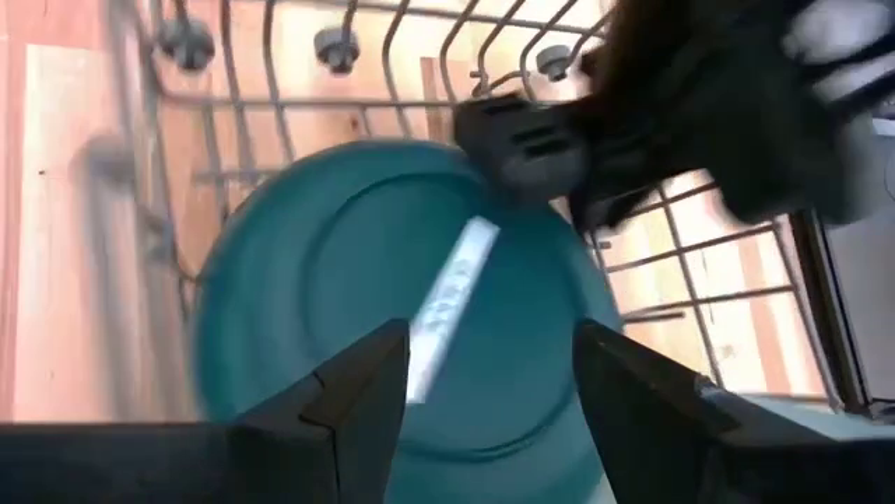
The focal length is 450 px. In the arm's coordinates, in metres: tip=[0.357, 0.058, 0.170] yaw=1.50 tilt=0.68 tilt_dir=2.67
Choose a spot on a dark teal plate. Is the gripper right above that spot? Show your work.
Dark teal plate: at (379, 300)
Going straight down, the gripper lands at: (379, 355)
Gap right in the image: about -0.014 m
Gap up in the image: about 0.020 m
Image right, in the arm's axes = (cos(yaw), sin(yaw)) = (cos(1.50), sin(1.50)) = (0.071, 0.997)
Image up, in the arm's axes = (-sin(yaw), cos(yaw)) = (-0.997, 0.071)
Move = gap right * image right + gap up * image up = -0.014 * (0.071, 0.997) + 0.020 * (-0.997, 0.071) = (-0.021, -0.013) m
Target = tip + move = (0.357, 0.058) + (-0.021, -0.013) = (0.336, 0.045) m
Length of the move = sqrt((-0.021)^2 + (-0.013)^2) = 0.025 m
Lined up (within 0.02 m)? 0.025 >= 0.02, so no
